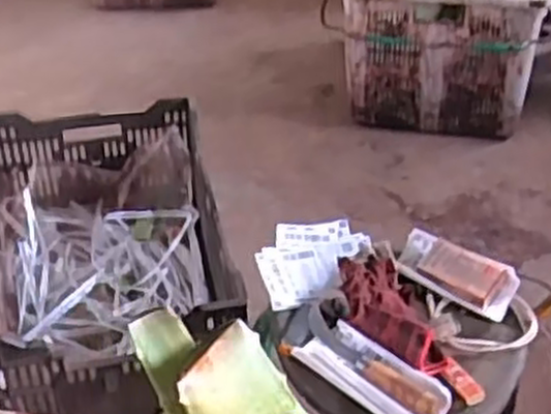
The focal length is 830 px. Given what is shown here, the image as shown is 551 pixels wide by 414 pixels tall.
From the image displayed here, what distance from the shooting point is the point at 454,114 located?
1981 mm

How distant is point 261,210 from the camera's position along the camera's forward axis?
5.692 ft

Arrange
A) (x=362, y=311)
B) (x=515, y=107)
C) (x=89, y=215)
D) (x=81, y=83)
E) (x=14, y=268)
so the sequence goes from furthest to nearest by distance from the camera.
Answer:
(x=81, y=83) → (x=515, y=107) → (x=89, y=215) → (x=14, y=268) → (x=362, y=311)

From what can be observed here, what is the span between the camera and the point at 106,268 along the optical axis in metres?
1.486

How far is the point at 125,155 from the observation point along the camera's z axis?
1628mm

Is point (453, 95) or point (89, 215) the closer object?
point (89, 215)

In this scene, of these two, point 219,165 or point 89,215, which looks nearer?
point 89,215

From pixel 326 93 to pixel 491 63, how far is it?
52.1 cm

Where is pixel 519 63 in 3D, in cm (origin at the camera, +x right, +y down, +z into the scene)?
(55.0, -32.3, 187.9)

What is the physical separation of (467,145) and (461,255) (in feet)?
3.614

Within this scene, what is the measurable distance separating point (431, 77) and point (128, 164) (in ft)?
2.462

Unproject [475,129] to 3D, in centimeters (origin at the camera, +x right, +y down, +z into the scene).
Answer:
(47.9, -18.5, 199.8)

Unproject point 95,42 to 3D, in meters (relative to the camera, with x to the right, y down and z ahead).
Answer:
(-0.538, -0.490, 2.469)

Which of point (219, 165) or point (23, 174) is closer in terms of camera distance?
point (23, 174)

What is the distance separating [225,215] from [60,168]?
13.57 inches

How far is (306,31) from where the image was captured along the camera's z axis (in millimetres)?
2550

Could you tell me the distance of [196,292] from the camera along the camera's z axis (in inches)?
57.17

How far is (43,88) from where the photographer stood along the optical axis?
7.360ft

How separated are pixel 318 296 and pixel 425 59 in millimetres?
1067

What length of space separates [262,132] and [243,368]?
6.049ft

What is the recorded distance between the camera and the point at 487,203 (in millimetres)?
1808

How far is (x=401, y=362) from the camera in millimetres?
871

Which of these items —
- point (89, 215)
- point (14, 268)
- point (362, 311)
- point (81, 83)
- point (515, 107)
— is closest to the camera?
point (362, 311)
